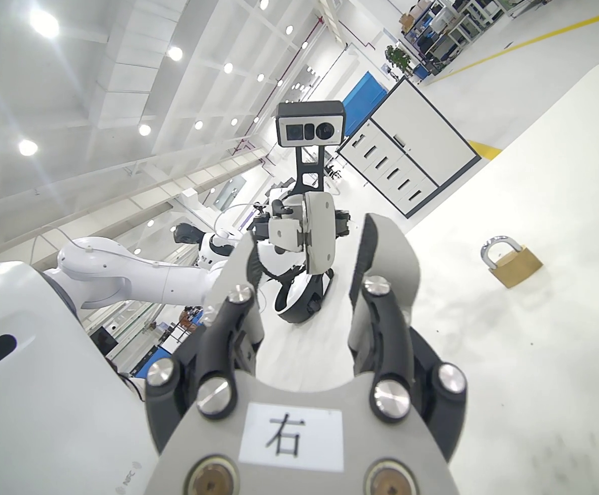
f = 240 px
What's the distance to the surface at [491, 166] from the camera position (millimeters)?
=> 435 mm
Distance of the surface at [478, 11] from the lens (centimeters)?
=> 379.2 cm
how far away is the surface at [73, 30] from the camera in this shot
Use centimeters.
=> 208.5 cm
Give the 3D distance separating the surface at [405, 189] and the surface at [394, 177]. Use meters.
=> 0.143 m
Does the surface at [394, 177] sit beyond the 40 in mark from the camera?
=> yes
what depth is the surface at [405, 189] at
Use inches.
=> 77.8 in
